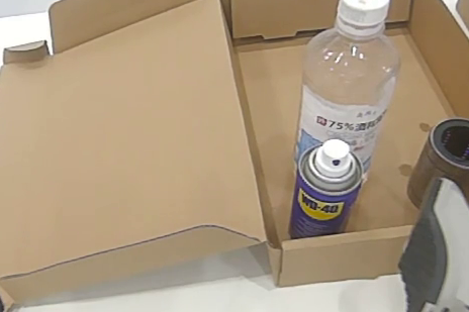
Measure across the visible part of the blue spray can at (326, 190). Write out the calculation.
Real size ~ 4.2 cm
Opposite edges: (294, 186), (357, 194)
Apparent size = sqrt((357 - 294)**2 + (194 - 186)**2) = 64 px
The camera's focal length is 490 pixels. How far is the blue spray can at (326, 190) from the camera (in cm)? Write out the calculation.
Depth = focal length * real size / apparent size = 490 * 4.2 / 64 = 32.2 cm
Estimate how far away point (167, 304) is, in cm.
37.8
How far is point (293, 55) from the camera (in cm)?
53.7
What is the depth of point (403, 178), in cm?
42.6
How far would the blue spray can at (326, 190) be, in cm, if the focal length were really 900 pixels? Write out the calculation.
Depth = focal length * real size / apparent size = 900 * 4.2 / 64 = 59.1 cm
